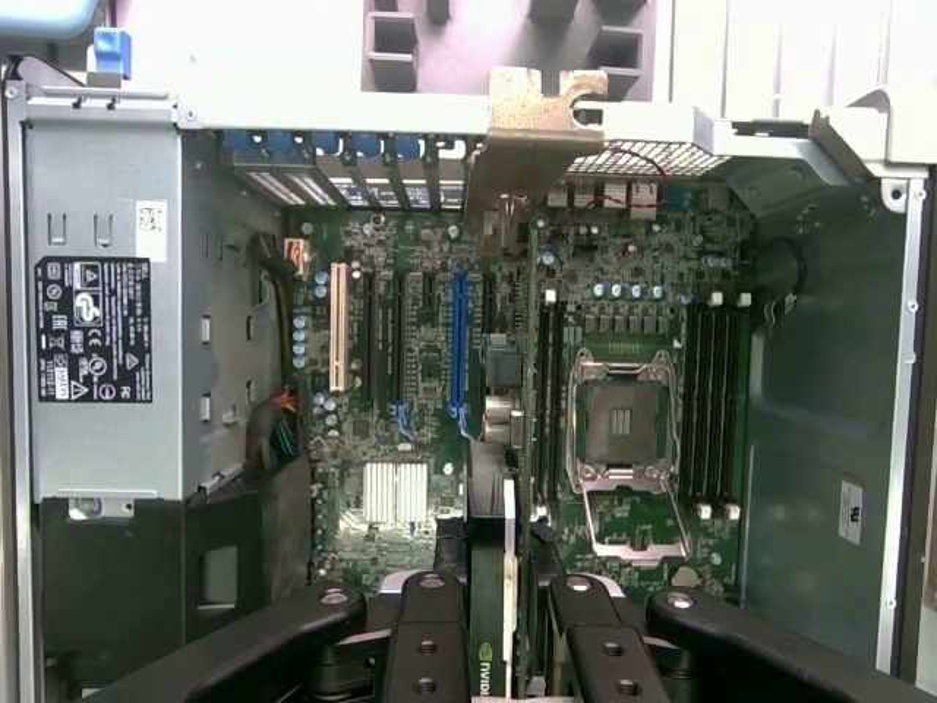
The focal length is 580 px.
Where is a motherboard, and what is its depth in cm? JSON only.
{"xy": [425, 325], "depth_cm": 40.1}
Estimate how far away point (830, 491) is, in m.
0.315
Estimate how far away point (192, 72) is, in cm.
27.6
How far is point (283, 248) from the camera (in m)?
0.396
